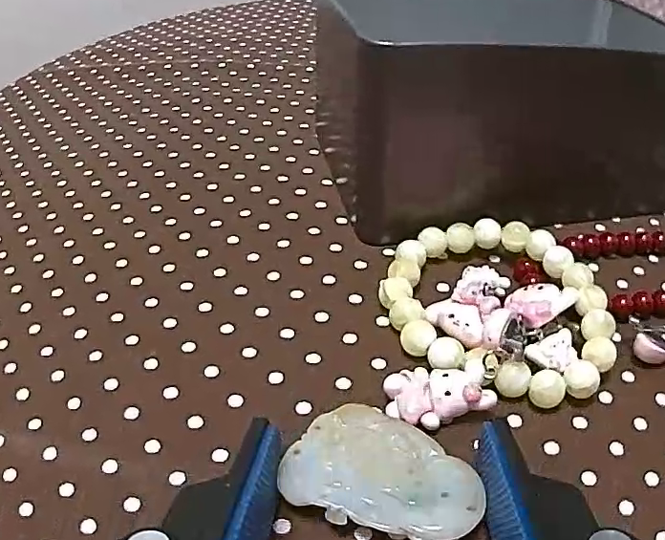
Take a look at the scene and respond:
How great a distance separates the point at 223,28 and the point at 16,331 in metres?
0.30

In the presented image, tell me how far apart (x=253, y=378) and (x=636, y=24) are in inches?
8.63

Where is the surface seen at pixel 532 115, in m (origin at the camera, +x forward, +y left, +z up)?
(0.170, -0.061, 0.048)

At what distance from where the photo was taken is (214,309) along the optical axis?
166 mm

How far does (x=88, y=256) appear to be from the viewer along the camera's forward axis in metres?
0.19

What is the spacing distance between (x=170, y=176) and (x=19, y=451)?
0.426 ft

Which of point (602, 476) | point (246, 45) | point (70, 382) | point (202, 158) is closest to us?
point (602, 476)

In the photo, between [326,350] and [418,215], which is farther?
[418,215]

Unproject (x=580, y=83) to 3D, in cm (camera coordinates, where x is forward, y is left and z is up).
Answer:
(16.5, -7.6, 5.9)

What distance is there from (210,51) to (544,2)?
20.7 cm

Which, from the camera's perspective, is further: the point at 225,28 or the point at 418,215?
the point at 225,28

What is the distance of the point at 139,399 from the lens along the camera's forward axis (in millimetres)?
140

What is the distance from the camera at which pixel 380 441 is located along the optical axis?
0.12 meters

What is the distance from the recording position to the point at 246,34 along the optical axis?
0.38 metres

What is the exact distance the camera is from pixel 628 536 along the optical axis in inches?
2.81

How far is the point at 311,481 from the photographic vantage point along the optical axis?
0.11 metres

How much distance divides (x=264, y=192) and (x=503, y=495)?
150 millimetres

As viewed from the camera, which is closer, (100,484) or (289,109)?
(100,484)

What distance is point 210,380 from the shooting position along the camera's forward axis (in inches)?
5.74

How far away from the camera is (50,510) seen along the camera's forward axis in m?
0.11

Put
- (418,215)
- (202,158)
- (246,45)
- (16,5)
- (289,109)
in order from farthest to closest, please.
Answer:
(16,5)
(246,45)
(289,109)
(202,158)
(418,215)

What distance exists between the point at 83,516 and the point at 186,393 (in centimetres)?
4.1

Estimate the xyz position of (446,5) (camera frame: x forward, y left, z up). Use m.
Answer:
(0.231, -0.047, 0.113)
